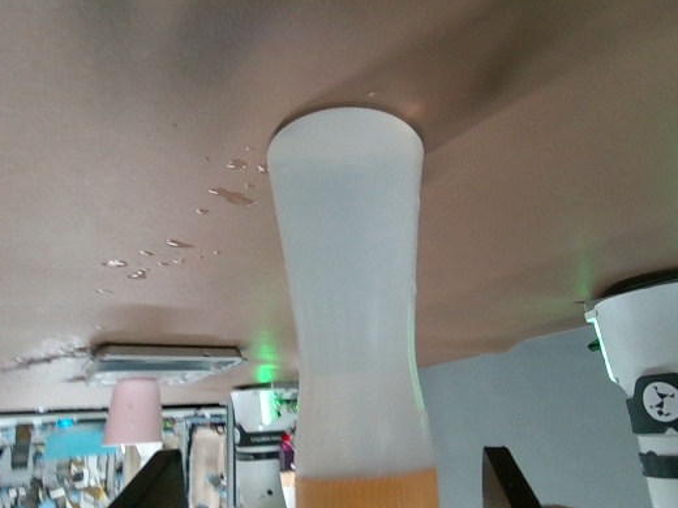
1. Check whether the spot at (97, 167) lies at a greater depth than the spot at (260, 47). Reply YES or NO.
YES
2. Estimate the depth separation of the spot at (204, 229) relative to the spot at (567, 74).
About 5.1in
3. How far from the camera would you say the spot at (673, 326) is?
About 18.1in
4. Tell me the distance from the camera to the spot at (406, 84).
About 7.6in
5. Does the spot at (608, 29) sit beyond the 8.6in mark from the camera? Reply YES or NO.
NO
